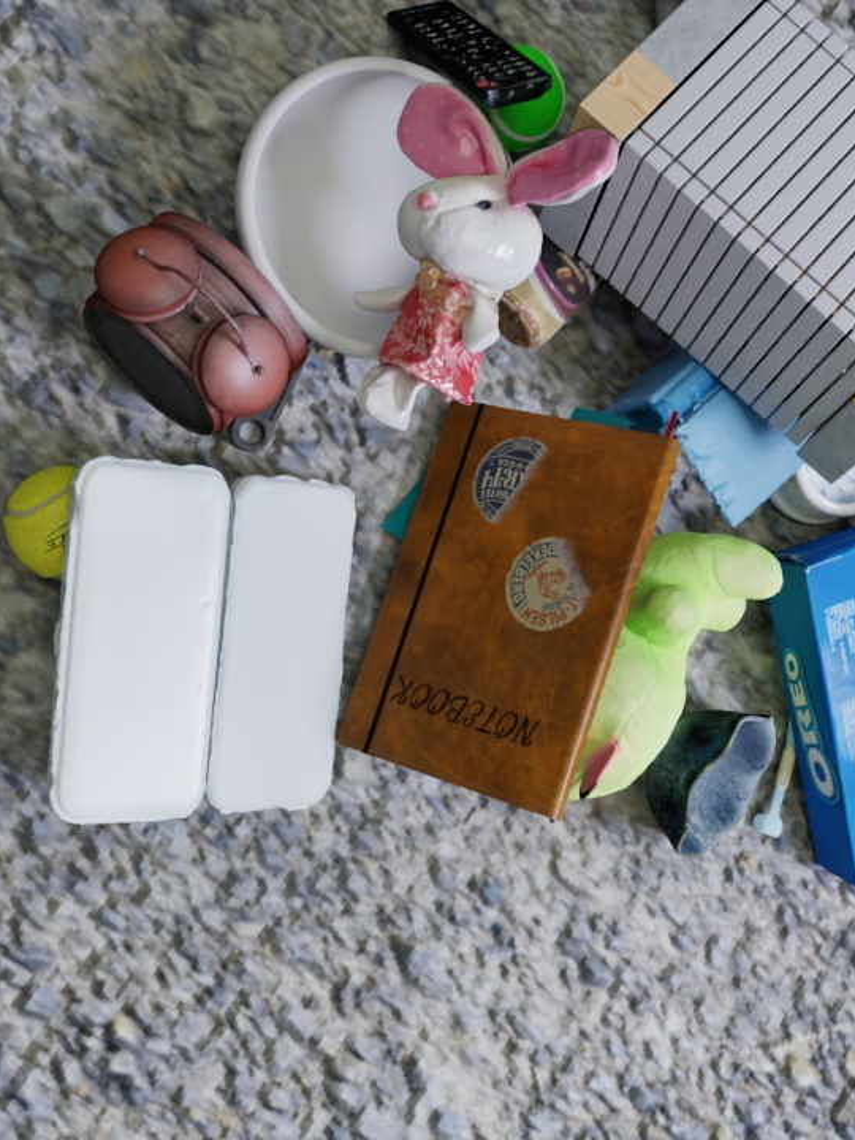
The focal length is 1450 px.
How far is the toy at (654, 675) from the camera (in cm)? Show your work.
Opposite edges: (755, 543), (569, 797)
Real size ~ 19.8 cm
Size in pixels = sqrt((755 - 569)**2 + (797 - 543)**2) = 315 px
Distance = focal length * real size / size in pixels = 1450 * 19.8 / 315 = 91.1 cm
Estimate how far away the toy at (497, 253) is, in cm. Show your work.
Opposite edges: (480, 110), (386, 426)
Real size ~ 18.6 cm
Size in pixels = sqrt((480 - 386)**2 + (426 - 110)**2) = 330 px
Distance = focal length * real size / size in pixels = 1450 * 18.6 / 330 = 81.7 cm
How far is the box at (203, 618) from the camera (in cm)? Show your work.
Opposite edges: (171, 463), (171, 820)
Real size ~ 21.0 cm
Size in pixels = 820 - 463 = 357 px
Distance = focal length * real size / size in pixels = 1450 * 21.0 / 357 = 85.3 cm
